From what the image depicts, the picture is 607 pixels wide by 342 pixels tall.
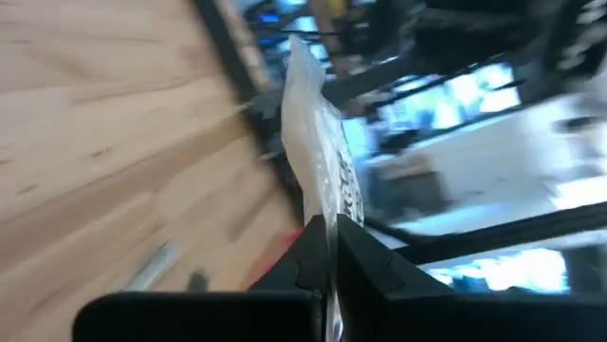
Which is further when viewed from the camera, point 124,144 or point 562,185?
point 562,185

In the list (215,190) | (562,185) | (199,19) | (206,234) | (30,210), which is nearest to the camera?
(30,210)

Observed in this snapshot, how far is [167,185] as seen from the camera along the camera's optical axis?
38.5 cm

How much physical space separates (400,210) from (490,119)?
1606mm

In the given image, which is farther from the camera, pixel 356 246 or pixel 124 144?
pixel 124 144

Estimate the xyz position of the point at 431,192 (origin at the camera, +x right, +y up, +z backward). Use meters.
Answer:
(1.422, -0.209, -3.475)

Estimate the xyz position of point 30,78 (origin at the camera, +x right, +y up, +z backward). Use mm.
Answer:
(-255, 88, -282)

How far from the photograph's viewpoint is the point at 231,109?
57.4cm

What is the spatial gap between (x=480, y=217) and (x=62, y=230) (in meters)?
4.07

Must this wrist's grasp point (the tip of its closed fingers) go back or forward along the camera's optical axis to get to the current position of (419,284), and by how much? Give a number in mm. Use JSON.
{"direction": "back", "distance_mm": 50}

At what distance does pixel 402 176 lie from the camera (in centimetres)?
345.9

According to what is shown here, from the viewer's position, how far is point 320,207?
10.3 centimetres

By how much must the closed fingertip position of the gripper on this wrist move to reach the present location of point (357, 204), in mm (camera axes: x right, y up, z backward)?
(11, 6, -19)

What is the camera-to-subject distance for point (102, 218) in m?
0.30

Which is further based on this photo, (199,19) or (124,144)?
(199,19)

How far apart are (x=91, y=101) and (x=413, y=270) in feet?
1.24

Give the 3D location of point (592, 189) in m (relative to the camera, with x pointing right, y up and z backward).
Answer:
(3.263, -0.177, -3.459)

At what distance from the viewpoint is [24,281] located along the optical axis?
0.766 feet

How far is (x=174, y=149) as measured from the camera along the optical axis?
1.356 feet

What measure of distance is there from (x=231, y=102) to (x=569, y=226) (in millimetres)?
639

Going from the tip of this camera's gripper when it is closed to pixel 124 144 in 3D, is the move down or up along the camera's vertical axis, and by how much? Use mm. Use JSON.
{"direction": "up", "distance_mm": 52}

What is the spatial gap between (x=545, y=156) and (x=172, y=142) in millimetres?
4453

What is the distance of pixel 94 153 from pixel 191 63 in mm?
252

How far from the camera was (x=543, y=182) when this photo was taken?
11.758ft

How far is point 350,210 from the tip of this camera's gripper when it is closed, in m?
0.01

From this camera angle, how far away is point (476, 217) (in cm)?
361.1

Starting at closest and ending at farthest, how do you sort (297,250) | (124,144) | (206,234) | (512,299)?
1. (512,299)
2. (297,250)
3. (124,144)
4. (206,234)
